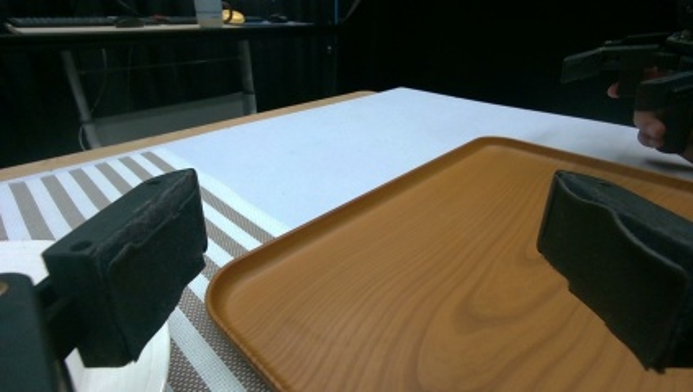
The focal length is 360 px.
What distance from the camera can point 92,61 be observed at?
1108 mm

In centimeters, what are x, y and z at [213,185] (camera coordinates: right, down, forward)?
(-12.5, -1.0, 33.1)

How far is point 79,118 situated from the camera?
1.035 meters

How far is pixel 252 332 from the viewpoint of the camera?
17.8 centimetres

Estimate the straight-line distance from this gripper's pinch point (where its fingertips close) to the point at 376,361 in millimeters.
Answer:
93

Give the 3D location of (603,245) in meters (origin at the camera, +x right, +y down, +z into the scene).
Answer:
(0.050, 0.010, 0.069)

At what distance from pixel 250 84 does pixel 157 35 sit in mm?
696

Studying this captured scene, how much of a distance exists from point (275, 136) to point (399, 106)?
0.243m

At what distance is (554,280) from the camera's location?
0.717ft

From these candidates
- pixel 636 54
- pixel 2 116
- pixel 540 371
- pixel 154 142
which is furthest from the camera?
pixel 2 116

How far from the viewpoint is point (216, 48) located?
1.479 m

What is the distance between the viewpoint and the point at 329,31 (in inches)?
50.32

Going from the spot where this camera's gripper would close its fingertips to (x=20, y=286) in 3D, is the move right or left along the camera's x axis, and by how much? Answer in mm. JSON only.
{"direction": "left", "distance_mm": 62}

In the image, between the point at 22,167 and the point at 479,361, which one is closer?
the point at 479,361

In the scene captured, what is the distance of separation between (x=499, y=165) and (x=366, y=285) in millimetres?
237

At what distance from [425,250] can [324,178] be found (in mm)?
143

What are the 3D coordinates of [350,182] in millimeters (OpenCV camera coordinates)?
(4, -14, 344)

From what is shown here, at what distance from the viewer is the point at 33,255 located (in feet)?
0.671

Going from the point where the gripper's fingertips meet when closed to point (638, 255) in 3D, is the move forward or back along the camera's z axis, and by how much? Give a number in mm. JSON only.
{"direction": "back", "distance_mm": 50}

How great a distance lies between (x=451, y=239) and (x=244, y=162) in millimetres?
235

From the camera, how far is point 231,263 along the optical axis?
206 millimetres

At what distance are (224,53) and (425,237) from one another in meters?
1.521

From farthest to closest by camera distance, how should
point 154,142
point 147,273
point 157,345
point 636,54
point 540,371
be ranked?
point 154,142
point 636,54
point 540,371
point 157,345
point 147,273

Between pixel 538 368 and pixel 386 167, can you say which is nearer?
pixel 538 368

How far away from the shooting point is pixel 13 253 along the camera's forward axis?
0.674ft

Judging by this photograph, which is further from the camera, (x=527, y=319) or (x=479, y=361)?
(x=527, y=319)

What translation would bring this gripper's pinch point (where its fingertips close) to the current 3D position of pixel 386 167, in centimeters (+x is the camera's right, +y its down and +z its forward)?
(3.2, -3.3, 26.7)
